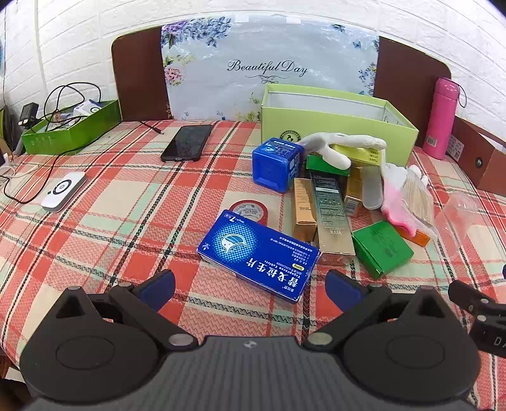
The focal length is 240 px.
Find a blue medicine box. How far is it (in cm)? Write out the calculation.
Position in the image: (274, 261)
Opposite edges: (210, 229), (309, 278)
Size in the image = √((309 - 210)² + (278 - 229)²) = 110 px
True size ≈ 10.8 cm
Distance from the camera = focal length · true size / size in the image = 240 · 10.8 / 110 = 23.6 cm
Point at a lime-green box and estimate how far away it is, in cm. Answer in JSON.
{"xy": [294, 112], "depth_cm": 33.2}
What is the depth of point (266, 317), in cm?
19.6
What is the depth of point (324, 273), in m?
0.229
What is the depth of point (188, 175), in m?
0.356
